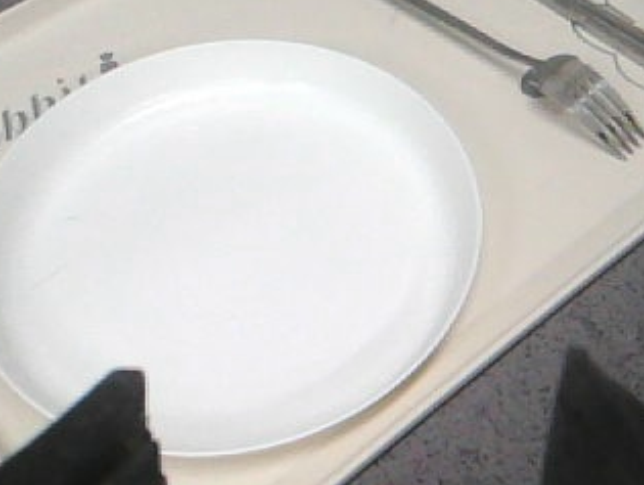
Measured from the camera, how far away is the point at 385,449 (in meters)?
0.328

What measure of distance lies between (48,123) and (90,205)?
0.121 feet

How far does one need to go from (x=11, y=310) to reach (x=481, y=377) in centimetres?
16.7

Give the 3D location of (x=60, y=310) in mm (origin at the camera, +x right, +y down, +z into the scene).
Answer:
(-94, 24, 365)

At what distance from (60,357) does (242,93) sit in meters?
0.133

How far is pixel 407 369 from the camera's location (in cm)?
33.1

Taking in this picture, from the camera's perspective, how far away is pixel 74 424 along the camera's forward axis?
3.92 inches

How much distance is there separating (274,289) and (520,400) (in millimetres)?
95

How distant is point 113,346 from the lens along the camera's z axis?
35.5cm

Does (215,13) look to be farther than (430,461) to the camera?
Yes

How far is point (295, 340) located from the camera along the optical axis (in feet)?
1.151

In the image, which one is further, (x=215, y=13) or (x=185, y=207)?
(x=215, y=13)

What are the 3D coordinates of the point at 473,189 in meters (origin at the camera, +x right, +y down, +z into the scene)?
(0.056, -0.020, 0.366)

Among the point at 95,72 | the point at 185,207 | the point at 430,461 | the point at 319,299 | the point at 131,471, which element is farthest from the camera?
the point at 95,72

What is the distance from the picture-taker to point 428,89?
1.383 feet

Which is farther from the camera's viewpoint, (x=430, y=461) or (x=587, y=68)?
(x=587, y=68)

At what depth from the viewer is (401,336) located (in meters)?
0.347

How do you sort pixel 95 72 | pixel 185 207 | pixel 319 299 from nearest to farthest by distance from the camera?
pixel 319 299
pixel 185 207
pixel 95 72

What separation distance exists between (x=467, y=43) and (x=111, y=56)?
15.7 cm

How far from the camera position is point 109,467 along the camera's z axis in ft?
0.327

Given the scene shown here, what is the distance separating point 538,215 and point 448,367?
7.5cm

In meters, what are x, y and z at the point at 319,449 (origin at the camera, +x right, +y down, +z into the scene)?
(-0.001, 0.067, 0.328)

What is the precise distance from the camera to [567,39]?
1.423 feet
